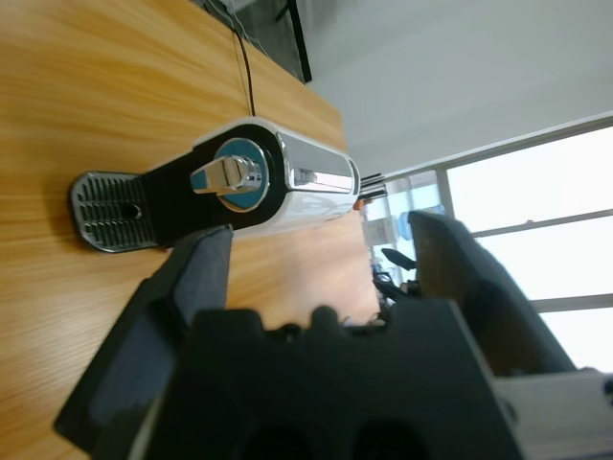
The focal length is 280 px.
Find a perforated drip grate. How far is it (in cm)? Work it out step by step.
Pixel: (107, 200)
Edge pixels: (100, 172), (121, 251)
Apparent size = √((121 - 100)² + (251 - 172)²) = 82 px
Actual size ≈ 8.2 cm
Depth = focal length · actual size / apparent size = 280 · 8.2 / 82 = 28.0 cm
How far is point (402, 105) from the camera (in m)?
2.205
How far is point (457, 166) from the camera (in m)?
2.323
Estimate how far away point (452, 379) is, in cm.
4.5
